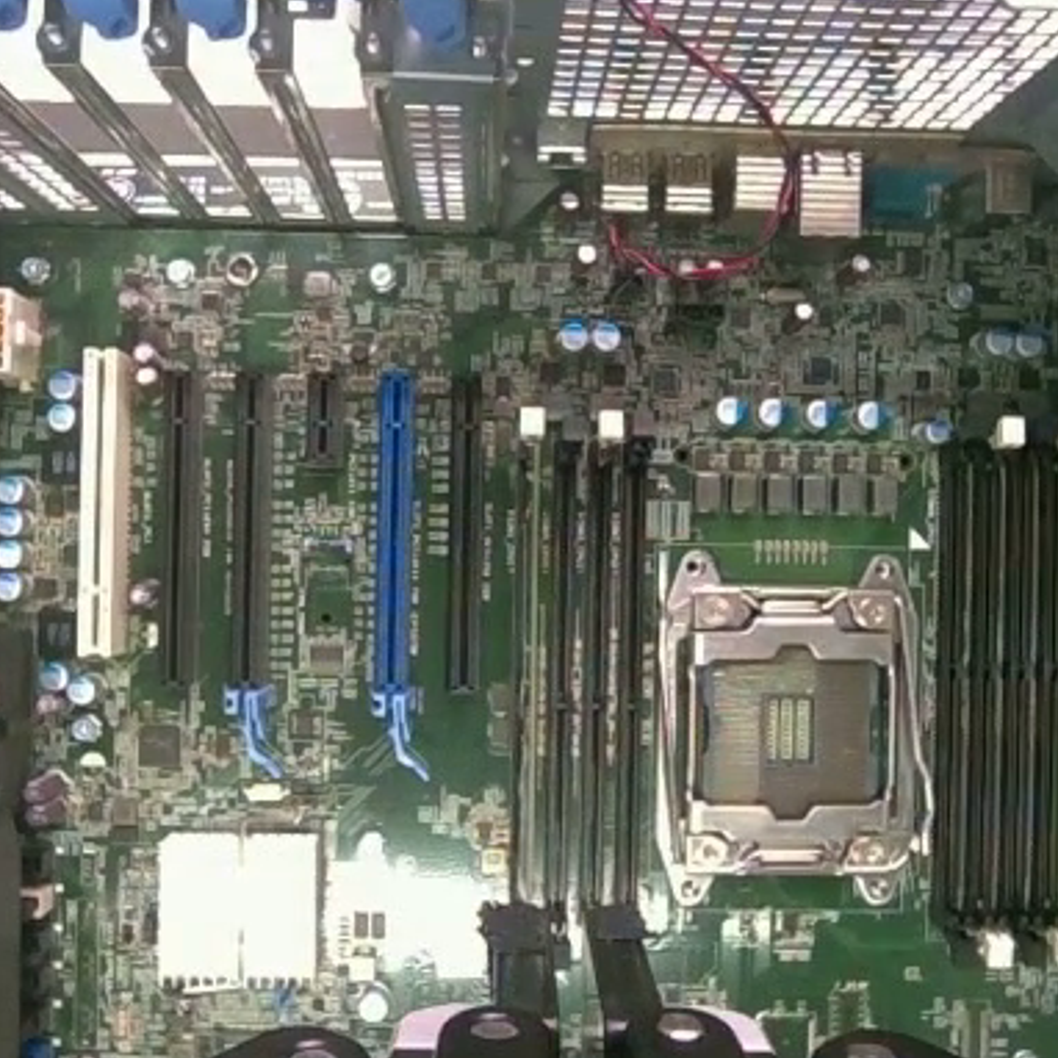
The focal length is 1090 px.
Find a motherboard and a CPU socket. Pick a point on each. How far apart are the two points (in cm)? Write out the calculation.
Motherboard: at (455, 577), depth ~ 32.1 cm
CPU socket: at (787, 688), depth ~ 32.4 cm
Difference in the image plane ~ 10.4 cm
Depth difference = 32.4 - 32.1 = 0.3 cm
Straight-line distance = sqrt(difference in the image plane**2 + depth difference**2) = sqrt(10.4**2 + 0.3**2) = 10.4 cm
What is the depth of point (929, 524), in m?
0.329
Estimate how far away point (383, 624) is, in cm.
31.8
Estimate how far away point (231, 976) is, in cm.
31.3
